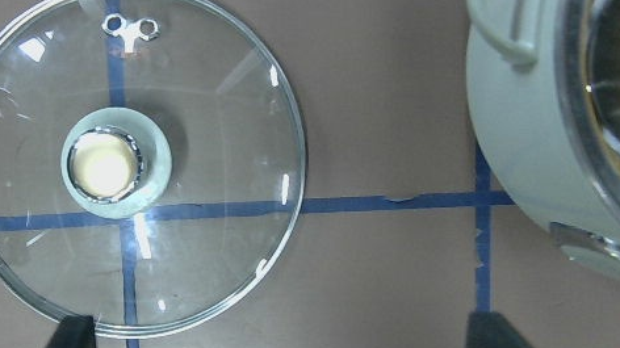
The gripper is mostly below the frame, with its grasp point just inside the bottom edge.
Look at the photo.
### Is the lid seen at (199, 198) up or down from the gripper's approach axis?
Down

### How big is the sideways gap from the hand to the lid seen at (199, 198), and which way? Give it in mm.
Left: 42 mm

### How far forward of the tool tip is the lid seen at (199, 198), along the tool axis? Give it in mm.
Roughly 254 mm

